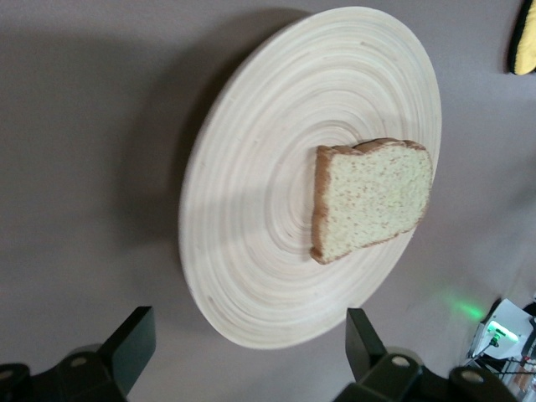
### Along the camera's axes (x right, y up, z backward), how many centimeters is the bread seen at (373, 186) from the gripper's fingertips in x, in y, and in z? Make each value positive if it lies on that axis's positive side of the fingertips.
(11.2, 8.0, -15.7)

